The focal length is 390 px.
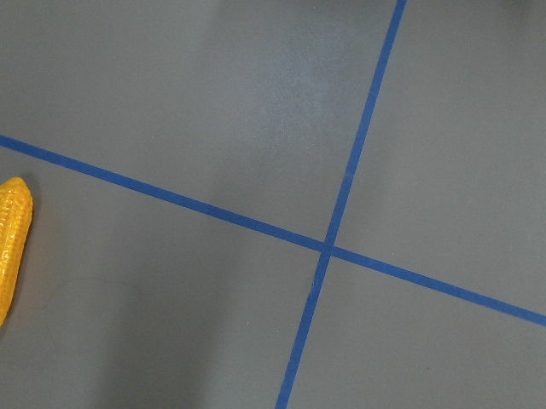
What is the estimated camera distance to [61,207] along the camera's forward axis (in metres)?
0.368

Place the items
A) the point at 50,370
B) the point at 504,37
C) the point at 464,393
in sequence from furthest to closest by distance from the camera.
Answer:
1. the point at 504,37
2. the point at 464,393
3. the point at 50,370

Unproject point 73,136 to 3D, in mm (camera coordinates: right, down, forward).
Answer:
(-193, -64, 381)

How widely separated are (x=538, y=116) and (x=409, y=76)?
152 millimetres

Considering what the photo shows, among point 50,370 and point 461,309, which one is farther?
point 461,309

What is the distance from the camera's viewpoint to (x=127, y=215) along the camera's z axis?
0.373 meters

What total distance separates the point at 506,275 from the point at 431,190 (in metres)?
0.115

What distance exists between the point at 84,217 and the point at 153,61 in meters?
0.171

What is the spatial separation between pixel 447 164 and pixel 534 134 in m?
0.110

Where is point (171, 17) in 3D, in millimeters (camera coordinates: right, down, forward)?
(-106, -195, 412)

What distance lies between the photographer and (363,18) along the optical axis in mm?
434

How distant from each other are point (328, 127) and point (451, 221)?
6.30 inches

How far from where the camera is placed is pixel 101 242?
36.7 cm

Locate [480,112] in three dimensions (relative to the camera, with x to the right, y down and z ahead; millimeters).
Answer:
(226, -100, 429)

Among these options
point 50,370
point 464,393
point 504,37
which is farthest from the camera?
point 504,37

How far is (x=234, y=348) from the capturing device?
36.3 centimetres

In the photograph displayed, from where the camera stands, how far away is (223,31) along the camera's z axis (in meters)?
0.415

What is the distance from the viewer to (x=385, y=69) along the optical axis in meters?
0.426

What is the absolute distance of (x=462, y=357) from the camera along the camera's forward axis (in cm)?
38.2

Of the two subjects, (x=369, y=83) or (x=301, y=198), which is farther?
(x=369, y=83)

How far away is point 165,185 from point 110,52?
0.492ft

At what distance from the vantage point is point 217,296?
36.9cm

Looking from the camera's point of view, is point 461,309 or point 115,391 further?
point 461,309
